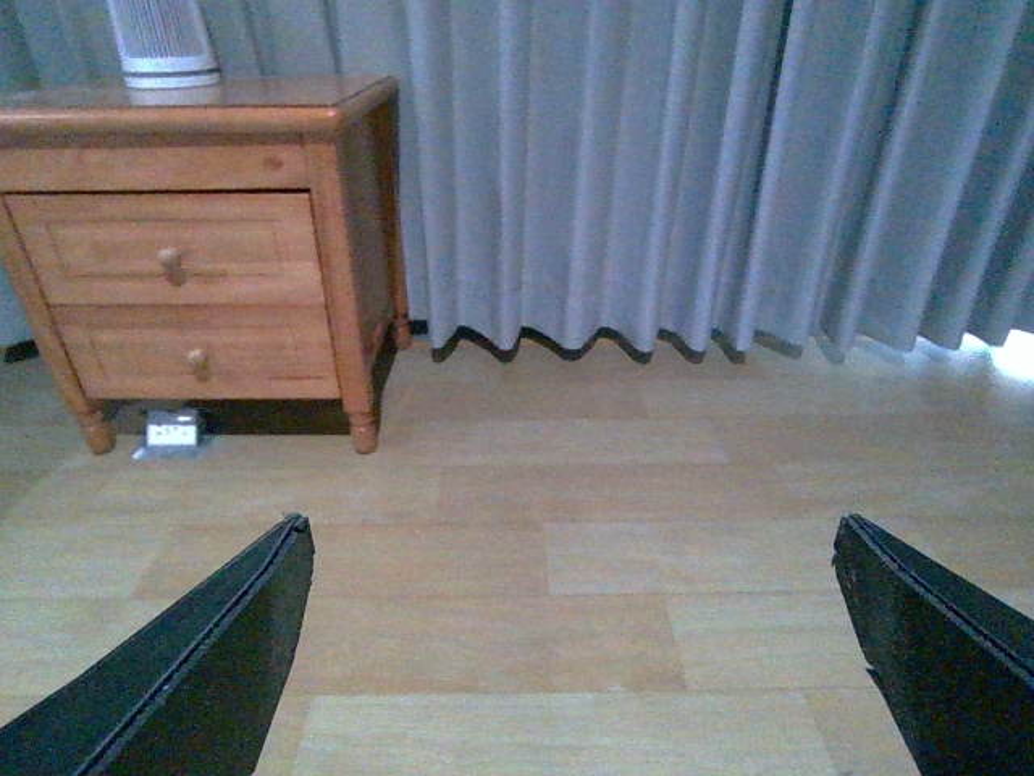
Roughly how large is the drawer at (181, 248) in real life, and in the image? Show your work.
Actual size: about 36.2 cm
Opposite edges: (28, 250), (316, 248)
Apparent size = sqrt((316 - 28)^2 + (250 - 248)^2) = 288 px
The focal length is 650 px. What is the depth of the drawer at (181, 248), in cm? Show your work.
Depth = focal length * actual size / apparent size = 650 * 36.2 / 288 = 81.7 cm
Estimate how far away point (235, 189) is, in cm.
77.1
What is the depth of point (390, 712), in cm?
64.1
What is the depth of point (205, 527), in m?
0.86
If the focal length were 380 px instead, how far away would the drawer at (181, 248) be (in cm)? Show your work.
Depth = focal length * actual size / apparent size = 380 * 36.2 / 288 = 47.8 cm
